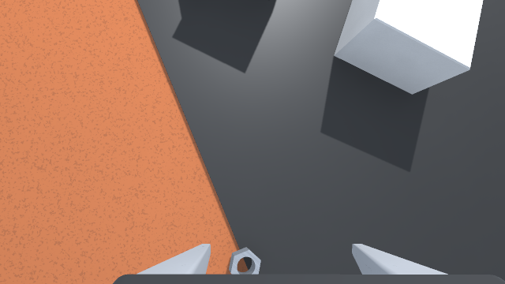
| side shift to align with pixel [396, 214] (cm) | right by 8.7 |
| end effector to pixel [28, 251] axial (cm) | 2.0 |
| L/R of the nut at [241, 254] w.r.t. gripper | left |
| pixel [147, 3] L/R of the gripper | left |
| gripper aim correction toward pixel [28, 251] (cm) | left by 13.0, then down by 1.3 |
